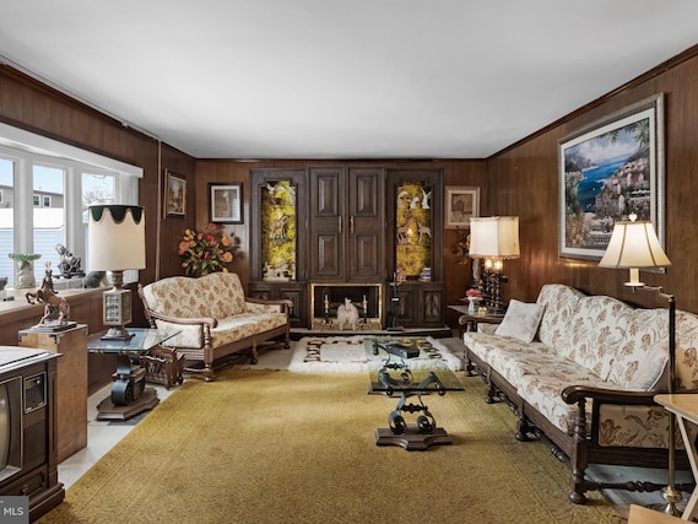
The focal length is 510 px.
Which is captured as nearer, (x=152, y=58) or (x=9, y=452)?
(x=9, y=452)

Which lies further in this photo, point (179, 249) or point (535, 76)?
point (179, 249)

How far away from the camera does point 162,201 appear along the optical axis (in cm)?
594

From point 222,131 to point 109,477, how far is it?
3.52m

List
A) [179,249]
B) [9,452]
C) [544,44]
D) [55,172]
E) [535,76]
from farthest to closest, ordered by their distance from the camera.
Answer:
[179,249], [55,172], [535,76], [544,44], [9,452]

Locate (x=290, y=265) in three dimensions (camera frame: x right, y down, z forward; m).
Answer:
(-0.83, 0.05, 7.17)

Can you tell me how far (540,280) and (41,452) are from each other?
454cm

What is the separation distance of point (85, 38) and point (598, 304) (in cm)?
381

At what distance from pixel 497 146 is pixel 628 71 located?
9.13 ft

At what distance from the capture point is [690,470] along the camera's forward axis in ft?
9.02

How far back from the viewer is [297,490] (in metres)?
2.72

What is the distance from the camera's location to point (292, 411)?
13.0ft

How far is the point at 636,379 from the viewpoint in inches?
112

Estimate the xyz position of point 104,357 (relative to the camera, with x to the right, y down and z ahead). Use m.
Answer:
(-2.27, 0.89, 4.68)

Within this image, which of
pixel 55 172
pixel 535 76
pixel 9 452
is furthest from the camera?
pixel 55 172

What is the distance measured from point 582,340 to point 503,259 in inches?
85.3

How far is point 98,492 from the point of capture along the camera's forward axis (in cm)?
266

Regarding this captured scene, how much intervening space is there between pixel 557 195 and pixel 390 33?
277 cm

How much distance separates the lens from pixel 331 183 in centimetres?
689

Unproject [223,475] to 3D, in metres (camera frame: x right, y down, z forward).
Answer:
(-0.71, 1.21, 2.88)

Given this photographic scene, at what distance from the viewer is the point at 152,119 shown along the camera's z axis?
186 inches

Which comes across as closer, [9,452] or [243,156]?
[9,452]

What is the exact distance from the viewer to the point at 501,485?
2809 millimetres
